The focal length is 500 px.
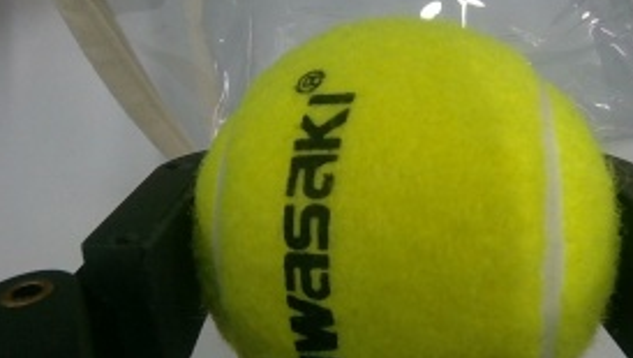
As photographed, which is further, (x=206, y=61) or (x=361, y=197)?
(x=206, y=61)

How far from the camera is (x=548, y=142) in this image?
0.063 m

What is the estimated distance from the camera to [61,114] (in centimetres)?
30.0

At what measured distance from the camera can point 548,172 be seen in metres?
0.061

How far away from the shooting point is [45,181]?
29.2 cm

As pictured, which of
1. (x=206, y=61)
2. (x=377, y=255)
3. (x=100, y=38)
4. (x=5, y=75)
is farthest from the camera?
(x=5, y=75)

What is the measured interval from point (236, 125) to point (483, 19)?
0.783 feet

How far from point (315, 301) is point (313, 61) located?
0.035 meters

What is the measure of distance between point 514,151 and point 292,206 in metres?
0.029

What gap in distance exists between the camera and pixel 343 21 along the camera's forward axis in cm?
28.8

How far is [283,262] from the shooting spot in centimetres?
6.5

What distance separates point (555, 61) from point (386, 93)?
238 mm

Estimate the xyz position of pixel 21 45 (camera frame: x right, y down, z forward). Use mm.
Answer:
(-175, -80, 316)

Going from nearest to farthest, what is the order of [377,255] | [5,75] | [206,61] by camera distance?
[377,255] → [206,61] → [5,75]

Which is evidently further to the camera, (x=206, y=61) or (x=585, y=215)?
(x=206, y=61)

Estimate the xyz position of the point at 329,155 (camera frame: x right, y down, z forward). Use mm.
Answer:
(2, -3, 64)

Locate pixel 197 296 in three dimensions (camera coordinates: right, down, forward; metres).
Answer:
(-0.020, 0.020, 0.088)

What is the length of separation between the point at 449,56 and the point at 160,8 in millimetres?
273

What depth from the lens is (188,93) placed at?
289 millimetres

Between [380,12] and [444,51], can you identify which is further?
[380,12]

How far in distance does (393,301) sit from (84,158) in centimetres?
27.1

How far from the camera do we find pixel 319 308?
0.064 metres

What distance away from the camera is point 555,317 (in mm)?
61
